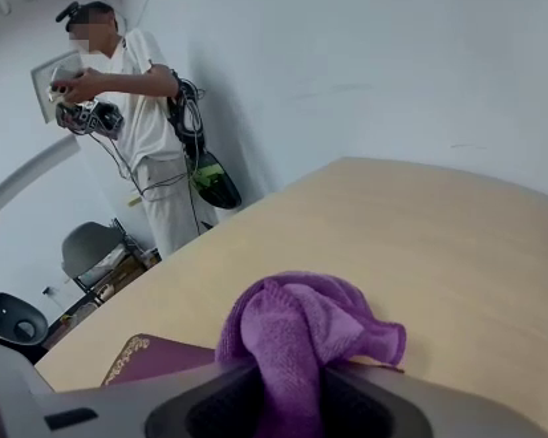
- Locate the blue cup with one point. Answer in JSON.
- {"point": null}
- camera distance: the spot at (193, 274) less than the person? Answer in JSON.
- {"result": true}
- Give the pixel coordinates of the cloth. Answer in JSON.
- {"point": [300, 324]}
